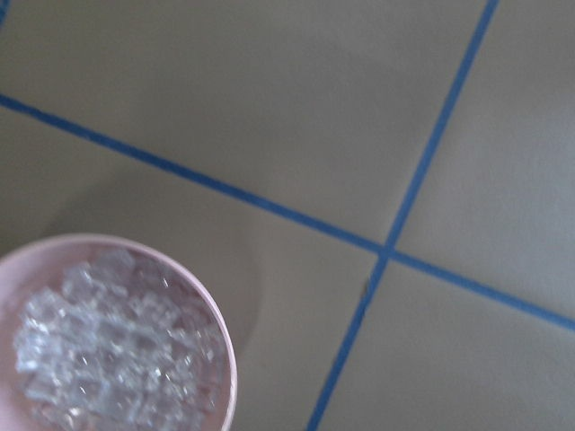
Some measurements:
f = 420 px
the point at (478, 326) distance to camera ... 0.38 m.
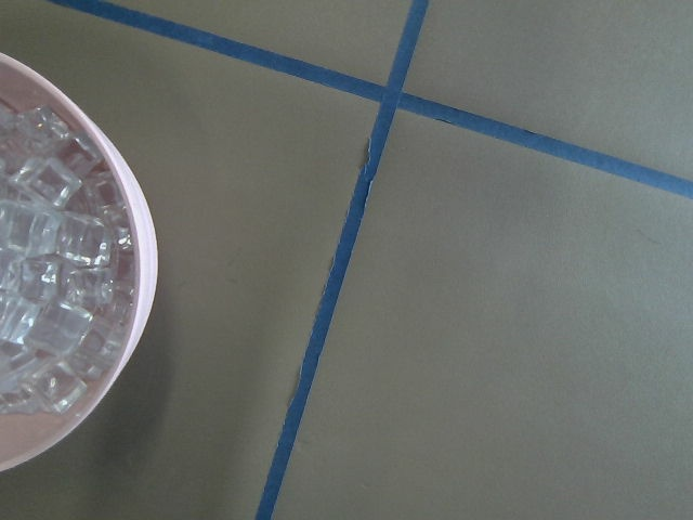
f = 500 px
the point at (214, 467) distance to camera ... 0.32 m.
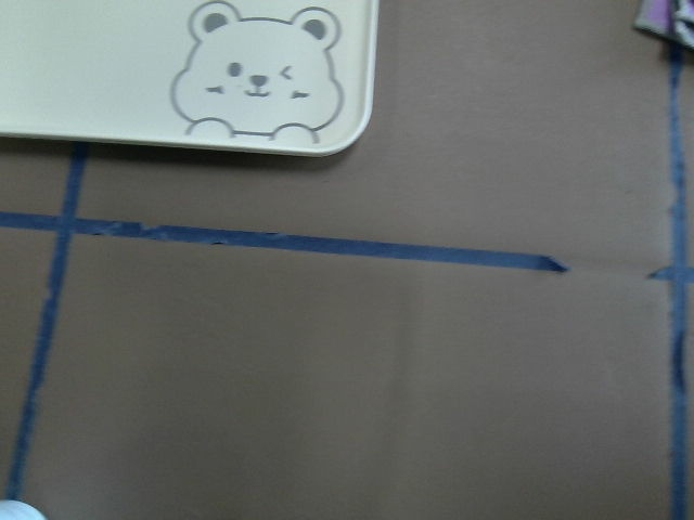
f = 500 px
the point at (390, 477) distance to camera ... 0.30 m.
